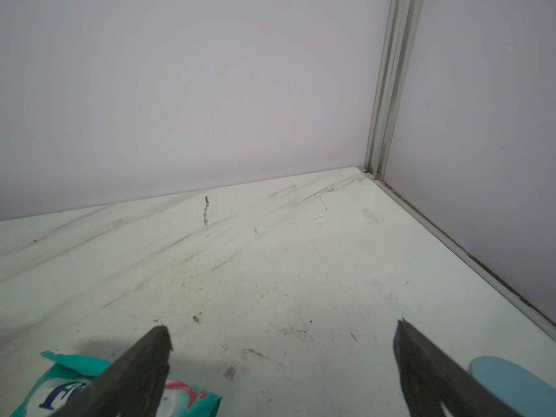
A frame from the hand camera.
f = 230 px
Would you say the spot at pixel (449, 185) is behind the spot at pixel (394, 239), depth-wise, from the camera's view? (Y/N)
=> Y
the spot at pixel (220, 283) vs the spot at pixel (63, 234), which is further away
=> the spot at pixel (63, 234)
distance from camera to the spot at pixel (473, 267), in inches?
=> roughly 9.8 in
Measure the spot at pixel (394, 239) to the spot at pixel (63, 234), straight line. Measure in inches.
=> roughly 17.0 in
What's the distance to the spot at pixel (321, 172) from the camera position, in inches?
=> roughly 17.0 in
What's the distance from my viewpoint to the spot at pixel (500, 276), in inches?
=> roughly 11.5 in
